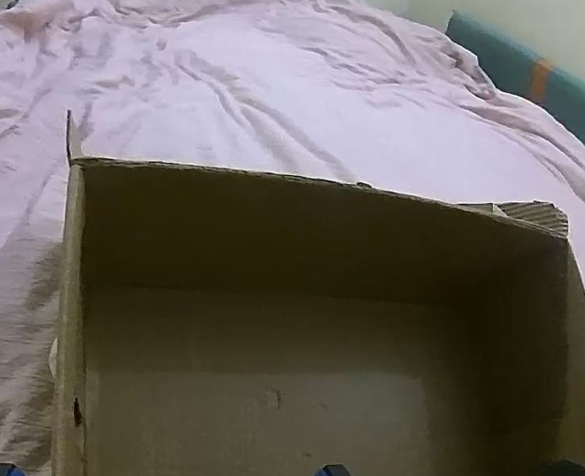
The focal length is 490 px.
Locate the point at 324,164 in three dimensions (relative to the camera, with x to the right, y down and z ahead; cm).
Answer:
(4.0, -8.9, 59.5)

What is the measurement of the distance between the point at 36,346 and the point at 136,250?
10.2cm

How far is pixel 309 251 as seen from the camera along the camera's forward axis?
0.26 metres

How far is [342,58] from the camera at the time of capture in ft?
3.79

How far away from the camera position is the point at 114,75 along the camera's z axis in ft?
2.15

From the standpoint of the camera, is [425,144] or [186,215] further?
[425,144]

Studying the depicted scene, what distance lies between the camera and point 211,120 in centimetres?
66.2

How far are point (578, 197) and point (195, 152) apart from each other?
74.9cm

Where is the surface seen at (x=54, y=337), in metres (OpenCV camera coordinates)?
(-0.144, 0.058, 0.272)

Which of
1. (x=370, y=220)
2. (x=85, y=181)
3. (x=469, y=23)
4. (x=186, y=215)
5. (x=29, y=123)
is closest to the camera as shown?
(x=85, y=181)

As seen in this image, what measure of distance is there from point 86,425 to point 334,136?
0.57 metres

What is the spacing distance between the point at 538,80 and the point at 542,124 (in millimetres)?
290

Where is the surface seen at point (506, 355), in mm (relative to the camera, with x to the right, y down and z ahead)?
(151, 71, 313)

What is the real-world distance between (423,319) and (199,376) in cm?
16.0

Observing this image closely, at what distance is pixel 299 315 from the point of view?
29.3 centimetres

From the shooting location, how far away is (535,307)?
0.29 metres

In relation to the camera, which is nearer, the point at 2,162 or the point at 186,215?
the point at 186,215

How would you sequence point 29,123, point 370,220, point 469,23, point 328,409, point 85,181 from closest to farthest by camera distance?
point 85,181 < point 370,220 < point 328,409 < point 29,123 < point 469,23

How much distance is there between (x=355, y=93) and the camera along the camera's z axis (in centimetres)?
98.7

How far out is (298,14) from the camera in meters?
1.29

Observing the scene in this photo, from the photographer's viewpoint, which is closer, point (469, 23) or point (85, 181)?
point (85, 181)

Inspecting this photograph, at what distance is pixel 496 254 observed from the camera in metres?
0.28

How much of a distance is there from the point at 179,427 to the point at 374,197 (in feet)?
0.49
